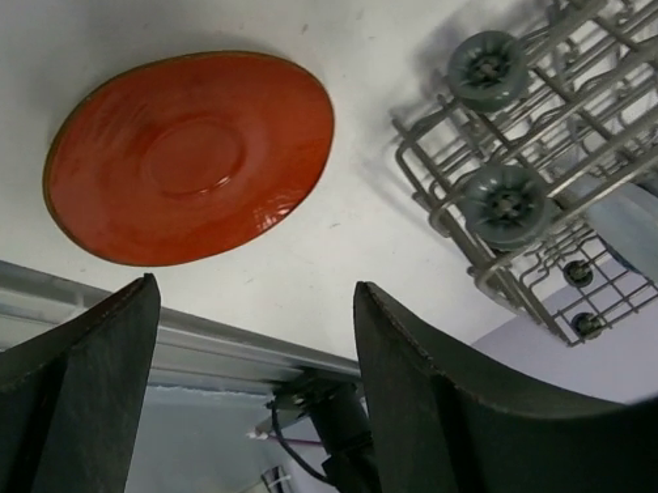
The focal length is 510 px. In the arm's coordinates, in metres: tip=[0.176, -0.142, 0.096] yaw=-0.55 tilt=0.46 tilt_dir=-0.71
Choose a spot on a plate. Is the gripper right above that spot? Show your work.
Plate: pixel (191, 152)
Going straight down, the gripper lands at: (169, 121)
Gap right in the image ≈ 0.006 m
Gap up in the image ≈ -0.022 m
Image right, in the arm's axes = (cos(yaw), sin(yaw)) = (cos(-0.55), sin(-0.55)) = (0.853, -0.523)
Image up, in the arm's axes = (-sin(yaw), cos(yaw)) = (0.523, 0.853)
Move = gap right × image right + gap up × image up = 0.006 × (0.853, -0.523) + (-0.022) × (0.523, 0.853) = (-0.006, -0.022) m
New position = tip + move = (0.176, -0.142) + (-0.006, -0.022) = (0.170, -0.164) m
Length of the move = √((-0.006)² + (-0.022)²) = 0.023 m
Lined up (within 0.02 m)? 0.023 ≥ 0.02, so no
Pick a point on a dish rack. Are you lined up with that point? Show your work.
Dish rack: pixel (589, 94)
Going straight down, the gripper lands at: (169, 121)
Gap right in the image ≈ 0.155 m
Gap up in the image ≈ -0.001 m
Image right, in the arm's axes = (cos(yaw), sin(yaw)) = (cos(-0.55), sin(-0.55)) = (0.853, -0.523)
Image up, in the arm's axes = (-sin(yaw), cos(yaw)) = (0.523, 0.853)
Move = gap right × image right + gap up × image up = 0.155 × (0.853, -0.523) + (-0.001) × (0.523, 0.853) = (0.132, -0.082) m
New position = tip + move = (0.176, -0.142) + (0.132, -0.082) = (0.308, -0.224) m
Length of the move = √(0.132² + (-0.082)²) = 0.155 m
Lined up (within 0.02 m)? 0.155 ≥ 0.02, so no
